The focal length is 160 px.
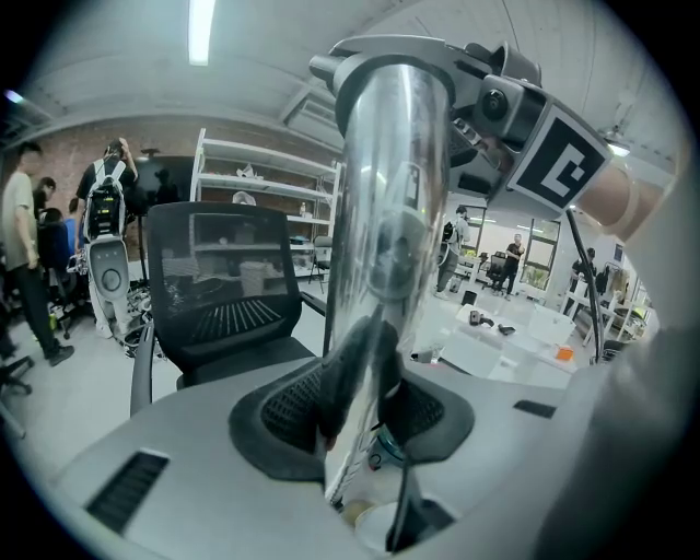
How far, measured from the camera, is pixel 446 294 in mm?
3446

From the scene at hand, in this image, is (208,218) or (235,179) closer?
(208,218)

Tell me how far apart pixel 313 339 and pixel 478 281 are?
20.271ft

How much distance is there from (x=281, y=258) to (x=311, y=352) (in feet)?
1.301

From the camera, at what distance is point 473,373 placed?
3.563 feet

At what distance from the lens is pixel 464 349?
1.182 m

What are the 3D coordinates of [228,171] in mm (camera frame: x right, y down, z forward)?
(-1868, -1639, 1955)

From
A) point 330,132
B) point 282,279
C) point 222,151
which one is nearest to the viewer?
point 282,279

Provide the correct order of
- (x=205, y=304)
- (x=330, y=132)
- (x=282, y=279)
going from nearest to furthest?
(x=205, y=304) < (x=282, y=279) < (x=330, y=132)

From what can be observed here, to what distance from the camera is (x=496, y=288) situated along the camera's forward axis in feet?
14.213

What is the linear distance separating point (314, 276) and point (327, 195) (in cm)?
143.2

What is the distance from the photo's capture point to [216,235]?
456mm

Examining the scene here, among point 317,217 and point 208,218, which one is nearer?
point 208,218

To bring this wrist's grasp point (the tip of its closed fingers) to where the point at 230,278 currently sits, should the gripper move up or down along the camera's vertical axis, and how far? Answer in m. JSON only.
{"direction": "up", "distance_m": 0.051}

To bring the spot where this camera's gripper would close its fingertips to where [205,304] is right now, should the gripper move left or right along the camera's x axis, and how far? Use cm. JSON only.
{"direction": "left", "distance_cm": 46.0}

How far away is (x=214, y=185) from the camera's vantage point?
6.121ft

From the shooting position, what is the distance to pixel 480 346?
1.072 m

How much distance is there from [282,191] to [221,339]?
8.877ft

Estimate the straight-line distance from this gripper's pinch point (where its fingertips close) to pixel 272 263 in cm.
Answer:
57.6

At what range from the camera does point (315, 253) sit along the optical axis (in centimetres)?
284.7

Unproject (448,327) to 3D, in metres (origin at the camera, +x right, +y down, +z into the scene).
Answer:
(1.365, 0.690, 2.038)

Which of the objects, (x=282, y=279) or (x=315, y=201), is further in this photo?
(x=315, y=201)

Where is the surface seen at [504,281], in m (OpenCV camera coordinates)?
(5.071, 0.134, 4.273)

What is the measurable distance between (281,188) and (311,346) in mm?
2126

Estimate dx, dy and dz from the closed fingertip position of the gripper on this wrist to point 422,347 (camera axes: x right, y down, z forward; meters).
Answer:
(0.760, 0.681, 1.481)

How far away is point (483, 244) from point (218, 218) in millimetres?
7059

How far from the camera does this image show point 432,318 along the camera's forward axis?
88.04 inches
